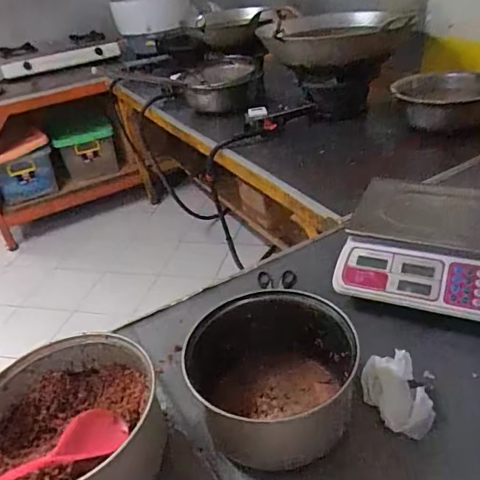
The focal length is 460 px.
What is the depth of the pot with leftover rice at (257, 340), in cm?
64.8
